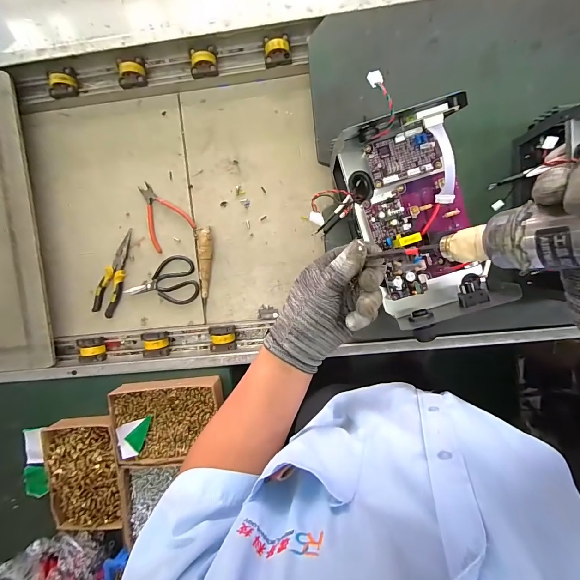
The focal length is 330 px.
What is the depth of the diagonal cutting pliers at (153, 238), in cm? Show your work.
Edge pixels: (144, 182), (160, 253)
Real span parallel to the image plane ≈ 16.0 cm
Span in the image = √((160 - 144)² + (253 - 182)²) = 73 px
Distance from the camera = focal length × real span / span in the image = 330 × 16.0 / 73 = 72.3 cm
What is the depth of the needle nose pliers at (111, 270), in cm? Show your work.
Edge pixels: (131, 230), (92, 312)
Real span parallel to the image plane ≈ 19.9 cm
Span in the image = √((131 - 92)² + (312 - 230)²) = 91 px
Distance from the camera = focal length × real span / span in the image = 330 × 19.9 / 91 = 72.2 cm
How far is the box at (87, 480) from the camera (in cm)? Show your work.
Edge pixels: (77, 417), (90, 531)
Real span parallel to the image plane ≈ 22.3 cm
Span in the image = √((90 - 77)² + (531 - 417)²) = 115 px
Distance from the camera = focal length × real span / span in the image = 330 × 22.3 / 115 = 64.0 cm
